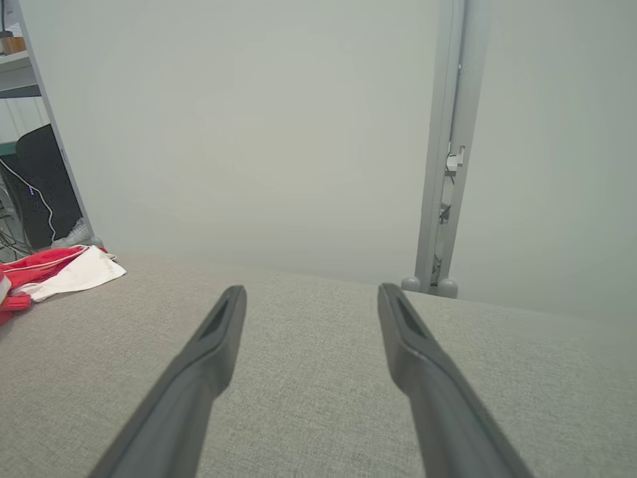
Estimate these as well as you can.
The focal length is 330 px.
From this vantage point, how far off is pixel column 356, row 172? 0.662 m
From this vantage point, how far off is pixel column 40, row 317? 0.360 m
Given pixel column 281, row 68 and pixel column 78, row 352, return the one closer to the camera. pixel column 78, row 352
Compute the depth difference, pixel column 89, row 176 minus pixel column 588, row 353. 0.638 m
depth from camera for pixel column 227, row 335 0.082 m
